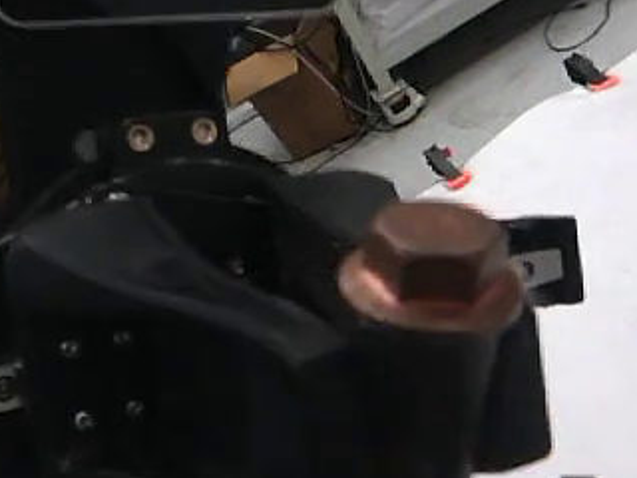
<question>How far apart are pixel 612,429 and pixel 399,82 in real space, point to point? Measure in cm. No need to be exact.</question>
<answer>219 centimeters</answer>
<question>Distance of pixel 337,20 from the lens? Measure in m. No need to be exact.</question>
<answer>2.59 meters</answer>
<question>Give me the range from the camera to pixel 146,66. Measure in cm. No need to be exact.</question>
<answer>18 centimeters</answer>
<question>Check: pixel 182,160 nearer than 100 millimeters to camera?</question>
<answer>Nope</answer>
